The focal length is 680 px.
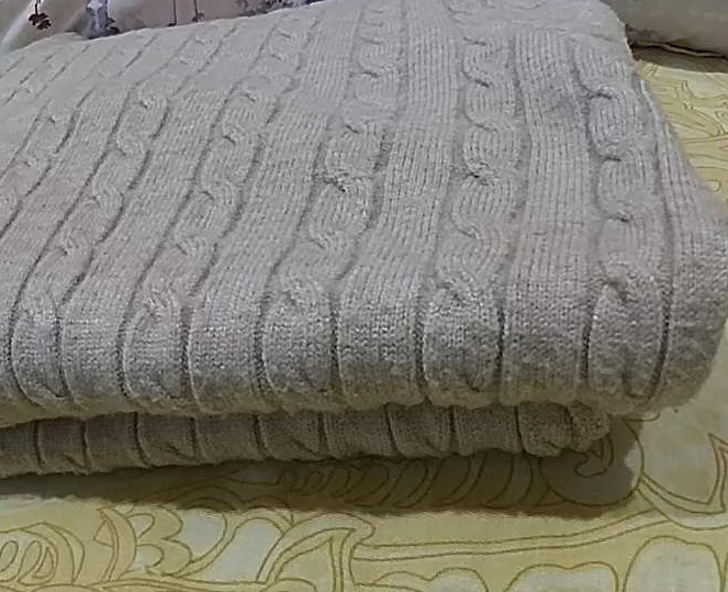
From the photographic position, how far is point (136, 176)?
14.7 cm

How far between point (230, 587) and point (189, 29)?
180 millimetres

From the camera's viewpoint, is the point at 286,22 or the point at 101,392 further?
the point at 286,22

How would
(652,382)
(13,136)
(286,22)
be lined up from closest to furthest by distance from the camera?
(652,382), (13,136), (286,22)

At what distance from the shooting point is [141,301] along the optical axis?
4.73 inches

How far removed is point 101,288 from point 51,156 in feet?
0.19

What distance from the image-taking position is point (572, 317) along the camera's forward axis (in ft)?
0.33

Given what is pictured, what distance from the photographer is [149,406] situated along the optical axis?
12.0cm

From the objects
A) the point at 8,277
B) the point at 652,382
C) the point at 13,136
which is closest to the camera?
the point at 652,382

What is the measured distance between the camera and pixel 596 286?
0.10 m

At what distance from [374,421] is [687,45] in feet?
0.81

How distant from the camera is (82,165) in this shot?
153 millimetres

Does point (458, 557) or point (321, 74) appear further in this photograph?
point (321, 74)

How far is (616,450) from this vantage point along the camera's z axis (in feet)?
0.41

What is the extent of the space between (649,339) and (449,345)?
0.03 m

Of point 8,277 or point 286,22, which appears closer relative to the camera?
point 8,277

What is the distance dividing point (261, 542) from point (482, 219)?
72 mm

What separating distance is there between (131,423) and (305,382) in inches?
1.67

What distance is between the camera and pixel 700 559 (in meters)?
0.10

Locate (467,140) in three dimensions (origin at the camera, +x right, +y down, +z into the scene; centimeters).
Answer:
(2.0, -3.2, 13.6)

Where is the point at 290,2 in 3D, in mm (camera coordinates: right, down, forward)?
(-42, -149, 321)

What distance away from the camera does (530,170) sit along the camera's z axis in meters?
0.12

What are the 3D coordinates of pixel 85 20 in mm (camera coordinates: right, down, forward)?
(-155, -154, 326)
